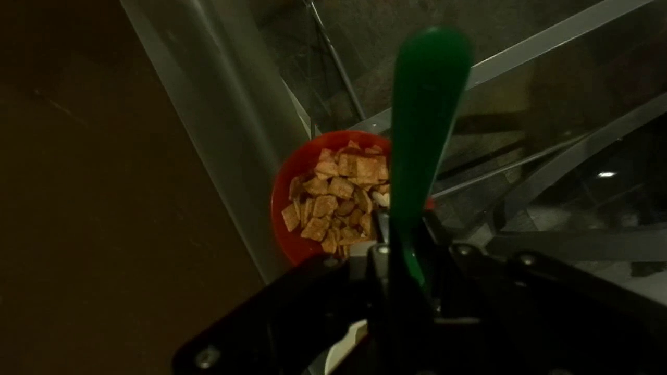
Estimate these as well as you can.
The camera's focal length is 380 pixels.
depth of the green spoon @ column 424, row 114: 0.116 meters
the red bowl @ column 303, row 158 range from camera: 0.285 meters
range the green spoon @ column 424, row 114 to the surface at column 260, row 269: 0.282 meters
